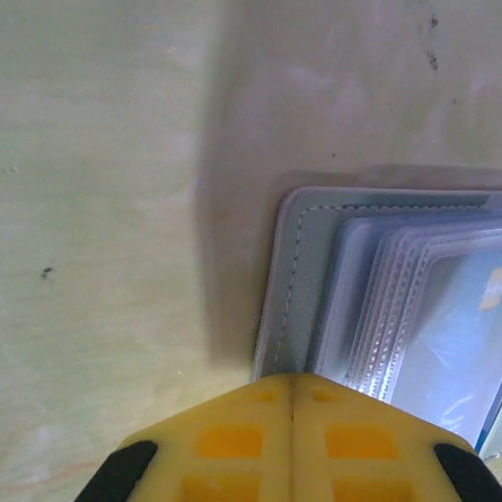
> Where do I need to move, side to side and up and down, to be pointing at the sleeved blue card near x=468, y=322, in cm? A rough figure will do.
4 centimeters to the right and 0 centimeters up
